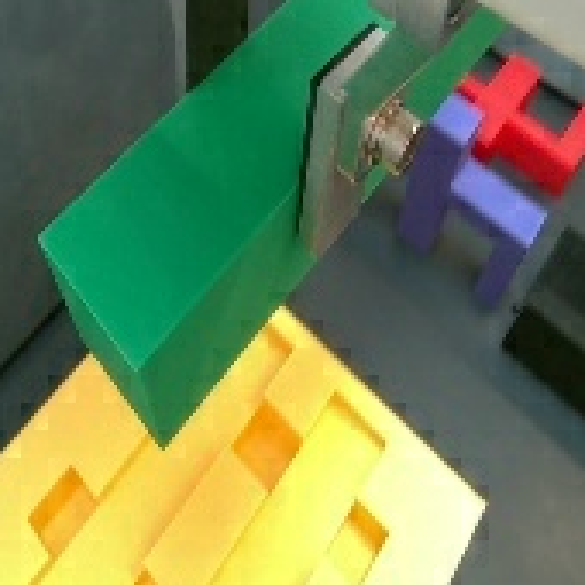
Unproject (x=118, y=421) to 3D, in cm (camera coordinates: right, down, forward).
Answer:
(-10.8, 6.0, 32.6)

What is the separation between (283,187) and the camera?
14.5cm

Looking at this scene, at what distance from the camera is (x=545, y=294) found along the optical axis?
454mm

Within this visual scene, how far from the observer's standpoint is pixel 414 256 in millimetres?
465

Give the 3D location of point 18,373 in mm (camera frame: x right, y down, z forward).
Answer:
(-207, 46, 388)

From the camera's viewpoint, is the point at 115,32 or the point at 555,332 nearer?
the point at 555,332

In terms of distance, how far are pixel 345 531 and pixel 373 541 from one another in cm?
1.7

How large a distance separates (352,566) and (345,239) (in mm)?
209

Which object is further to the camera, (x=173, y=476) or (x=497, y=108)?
(x=497, y=108)

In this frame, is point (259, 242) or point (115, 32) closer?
point (259, 242)

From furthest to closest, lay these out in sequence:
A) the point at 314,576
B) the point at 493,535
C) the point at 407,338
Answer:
the point at 407,338 > the point at 493,535 > the point at 314,576

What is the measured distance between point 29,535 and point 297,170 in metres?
0.245

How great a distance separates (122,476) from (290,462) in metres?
0.103

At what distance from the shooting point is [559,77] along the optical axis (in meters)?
0.556

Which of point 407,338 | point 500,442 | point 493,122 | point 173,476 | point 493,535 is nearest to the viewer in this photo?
point 173,476

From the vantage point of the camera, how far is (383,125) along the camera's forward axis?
11.8 centimetres

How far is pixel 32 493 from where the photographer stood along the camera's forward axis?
30.2cm

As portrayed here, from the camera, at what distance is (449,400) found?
1.354ft

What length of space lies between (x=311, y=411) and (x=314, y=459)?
0.022m

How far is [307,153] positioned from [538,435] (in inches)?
13.21

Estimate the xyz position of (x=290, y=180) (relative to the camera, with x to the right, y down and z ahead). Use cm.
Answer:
(-0.1, -2.3, 14.6)

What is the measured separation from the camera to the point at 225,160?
0.148 metres

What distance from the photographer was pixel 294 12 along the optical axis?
17.3cm
